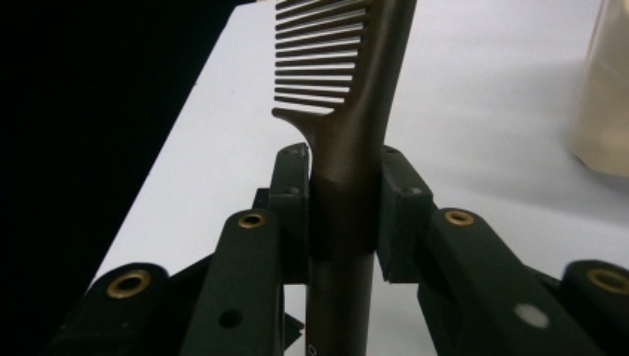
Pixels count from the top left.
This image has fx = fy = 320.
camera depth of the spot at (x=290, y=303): 22.9 cm
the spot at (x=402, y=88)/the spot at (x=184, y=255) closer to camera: the spot at (x=402, y=88)
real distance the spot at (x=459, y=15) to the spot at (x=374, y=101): 22.0 cm
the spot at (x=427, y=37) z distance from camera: 25.8 cm
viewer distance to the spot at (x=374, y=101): 8.5 cm
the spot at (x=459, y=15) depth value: 25.1 cm
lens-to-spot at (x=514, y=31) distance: 22.3 cm
